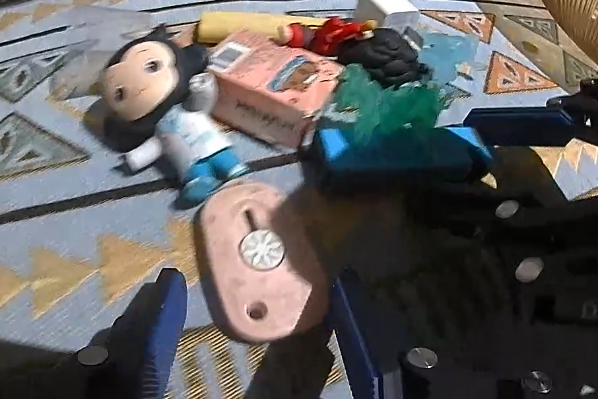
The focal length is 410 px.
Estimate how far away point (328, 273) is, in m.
0.137
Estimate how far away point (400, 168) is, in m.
0.152
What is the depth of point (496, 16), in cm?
27.5
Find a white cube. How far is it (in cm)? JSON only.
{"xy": [385, 8], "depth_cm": 20.1}
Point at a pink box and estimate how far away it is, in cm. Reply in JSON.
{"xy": [276, 88], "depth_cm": 16.1}
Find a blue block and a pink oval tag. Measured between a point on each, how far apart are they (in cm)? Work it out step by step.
Blue block: pixel (398, 150), depth ≈ 15.6 cm
Pink oval tag: pixel (260, 263), depth ≈ 12.7 cm
Difference across the image ≈ 6.8 cm
Depth difference = 15.6 - 12.7 = 2.9 cm
Straight-line distance = √(difference across the image² + depth difference²) = √(6.8² + 2.9²) = 7.4 cm
